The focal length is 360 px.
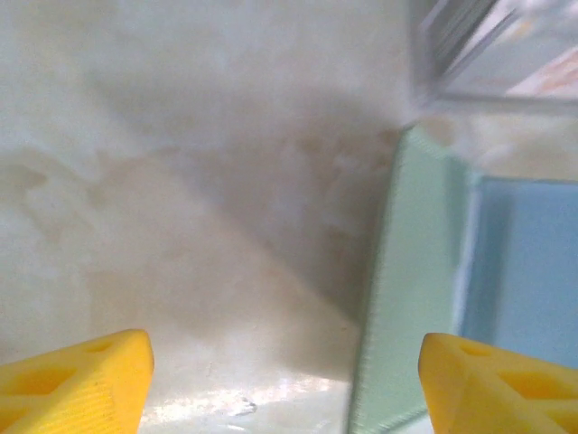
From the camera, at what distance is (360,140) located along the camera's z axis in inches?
5.70

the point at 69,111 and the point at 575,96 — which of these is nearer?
the point at 69,111

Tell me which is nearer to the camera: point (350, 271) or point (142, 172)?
point (142, 172)

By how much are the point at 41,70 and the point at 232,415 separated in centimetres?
13.3

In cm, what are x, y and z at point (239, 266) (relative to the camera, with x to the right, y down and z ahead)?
(-1.6, 1.7, 13.0)

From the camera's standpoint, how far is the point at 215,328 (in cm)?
12.8

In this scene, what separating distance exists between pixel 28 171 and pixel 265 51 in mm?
90

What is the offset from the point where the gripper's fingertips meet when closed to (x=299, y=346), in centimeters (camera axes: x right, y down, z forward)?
(0.6, 1.5, 4.4)

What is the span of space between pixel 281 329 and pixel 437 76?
0.12 meters

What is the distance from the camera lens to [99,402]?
0.07 metres

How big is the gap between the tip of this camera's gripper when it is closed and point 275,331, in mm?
42

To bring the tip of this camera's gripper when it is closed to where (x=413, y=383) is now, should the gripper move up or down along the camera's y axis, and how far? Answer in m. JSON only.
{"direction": "down", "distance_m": 0.026}

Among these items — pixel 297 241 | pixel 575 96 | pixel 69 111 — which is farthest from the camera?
pixel 575 96

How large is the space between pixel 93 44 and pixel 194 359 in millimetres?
111

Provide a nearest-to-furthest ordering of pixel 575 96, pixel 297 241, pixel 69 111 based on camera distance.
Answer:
pixel 69 111 < pixel 297 241 < pixel 575 96

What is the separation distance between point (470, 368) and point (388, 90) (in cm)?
11.5

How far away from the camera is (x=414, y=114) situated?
0.15 m

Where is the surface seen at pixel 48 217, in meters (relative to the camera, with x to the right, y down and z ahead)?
(-0.074, -0.001, 0.111)

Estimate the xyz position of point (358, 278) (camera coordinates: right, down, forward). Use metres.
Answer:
(0.031, 0.024, 0.145)

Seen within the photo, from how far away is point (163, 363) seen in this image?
12.2 cm

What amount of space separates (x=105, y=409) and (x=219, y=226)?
0.07m

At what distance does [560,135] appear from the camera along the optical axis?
18.0 cm

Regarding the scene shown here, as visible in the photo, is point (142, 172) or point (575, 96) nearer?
point (142, 172)

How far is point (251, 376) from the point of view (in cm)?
13.2

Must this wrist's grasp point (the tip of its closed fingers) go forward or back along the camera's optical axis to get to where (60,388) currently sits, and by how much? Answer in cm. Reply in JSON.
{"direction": "back", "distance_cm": 3.1}

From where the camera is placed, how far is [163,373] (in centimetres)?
12.2

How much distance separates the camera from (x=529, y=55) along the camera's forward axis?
13.8 cm
